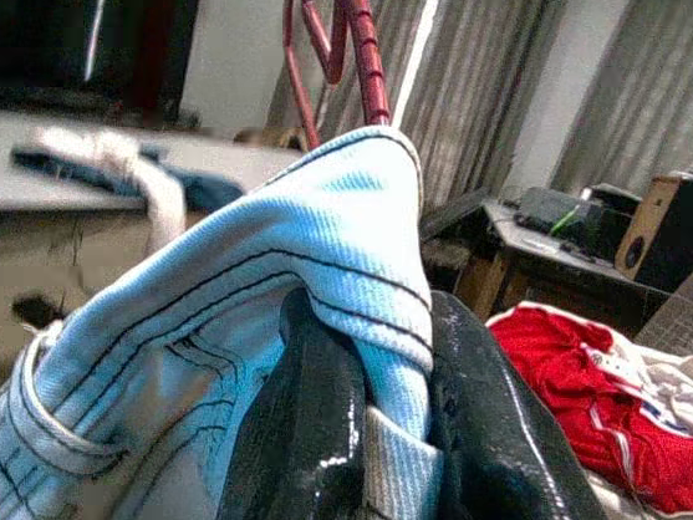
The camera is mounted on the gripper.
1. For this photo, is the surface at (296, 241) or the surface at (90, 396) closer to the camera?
The surface at (296, 241).
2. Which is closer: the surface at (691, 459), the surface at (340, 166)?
The surface at (340, 166).
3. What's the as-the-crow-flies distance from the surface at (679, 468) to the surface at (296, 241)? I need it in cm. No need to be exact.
59cm.
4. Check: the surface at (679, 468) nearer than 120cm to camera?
Yes.
